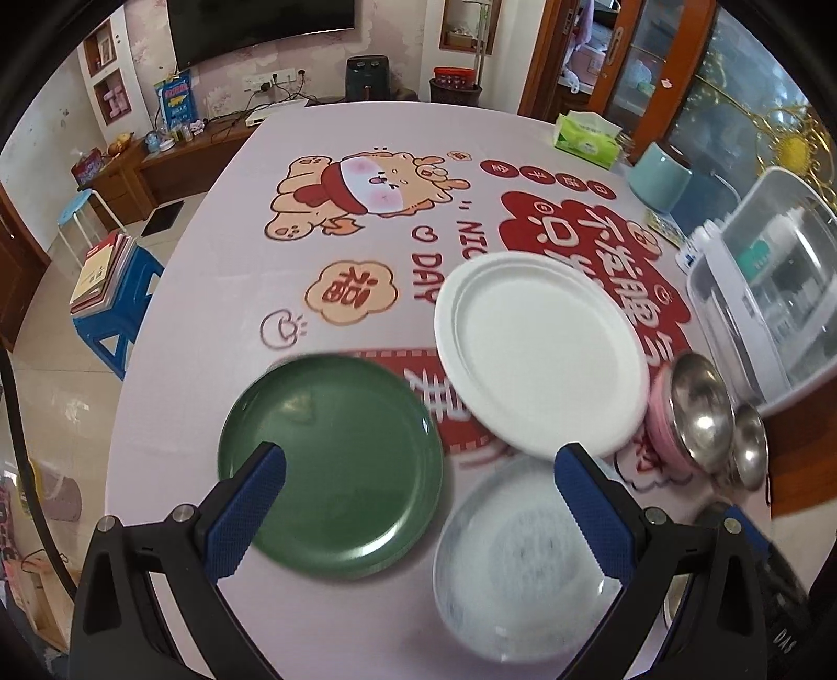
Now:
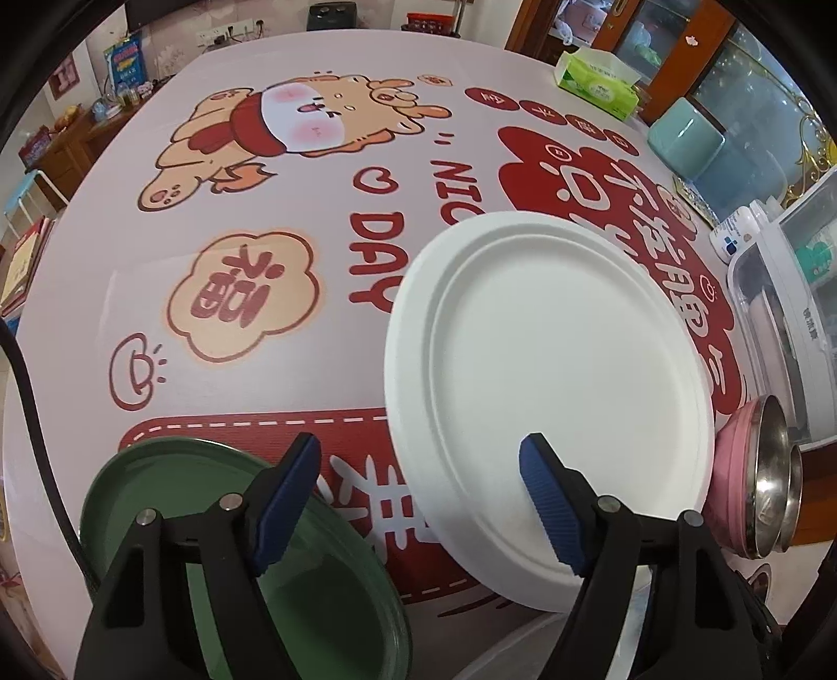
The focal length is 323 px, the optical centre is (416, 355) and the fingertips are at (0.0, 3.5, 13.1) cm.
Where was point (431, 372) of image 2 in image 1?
[456, 332]
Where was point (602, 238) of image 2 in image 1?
[564, 265]
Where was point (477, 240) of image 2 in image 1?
[481, 267]
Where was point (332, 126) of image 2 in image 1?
[395, 196]
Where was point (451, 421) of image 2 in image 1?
[468, 354]
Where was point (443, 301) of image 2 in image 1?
[461, 297]
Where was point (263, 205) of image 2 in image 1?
[359, 245]
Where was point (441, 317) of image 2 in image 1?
[461, 306]
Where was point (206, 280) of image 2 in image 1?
[330, 283]
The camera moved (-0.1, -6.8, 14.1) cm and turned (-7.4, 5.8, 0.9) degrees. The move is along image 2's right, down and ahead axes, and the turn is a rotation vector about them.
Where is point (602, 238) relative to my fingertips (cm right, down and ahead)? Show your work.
Match in image 1: (564, 265)
Lens distortion: too large to triangulate
Depth ≈ 18.8 cm
Right of the camera ≈ 13.0 cm
Down from the camera ≈ -8.2 cm
From the fingertips = (right, down, depth) - fingertips = (13.0, -8.2, 18.8) - (0.0, 3.5, 13.1) = (13.0, -11.7, 5.7) cm
Would the fingertips close on that exact spot? no
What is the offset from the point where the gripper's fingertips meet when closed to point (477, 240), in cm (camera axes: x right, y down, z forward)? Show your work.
Match in image 1: (481, 267)
Lens distortion: small
Without the rotation = (481, 267) rotated by (7.4, -5.8, -0.9) degrees = (448, 221)
Parallax in x = 448 - 477 = -29 px
Pixels from centre = 448 - 416 = 32 px
Depth = (focal length × move right - pixels from centre × move ahead) / parallax = (323 × (-0.1) - 32 × 14.1) / (-29) = (-32.3 - 451.2) / (-29) = -483.5 / (-29) = 16.7 cm
Right of the camera ≈ 3.3 cm
Down from the camera ≈ -6.3 cm
From the fingertips = (right, down, depth) - fingertips = (3.3, -6.3, 16.7) - (0.0, 3.5, 13.1) = (3.3, -9.8, 3.6) cm
Would the fingertips close on that exact spot? no
